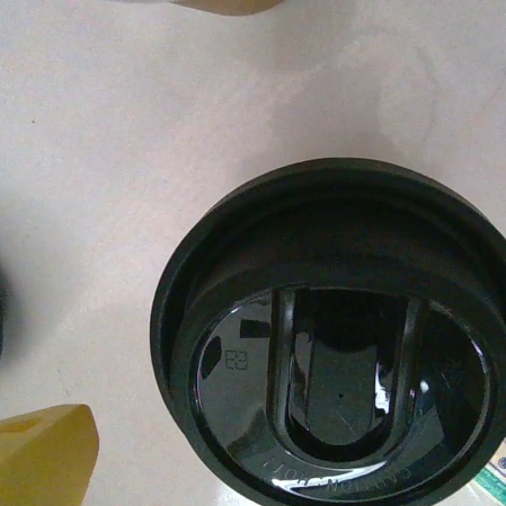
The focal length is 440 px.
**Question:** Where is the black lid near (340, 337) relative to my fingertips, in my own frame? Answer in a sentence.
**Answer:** Getting the fingertips onto the black lid near (340, 337) requires moving 0.004 m right, 0.025 m up and 0.001 m back.

